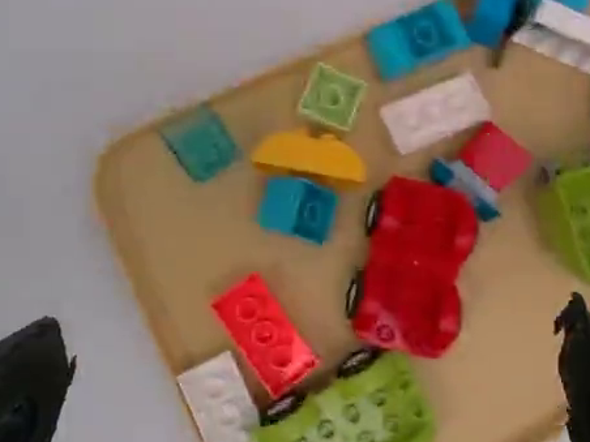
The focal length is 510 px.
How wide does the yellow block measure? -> 1 inch
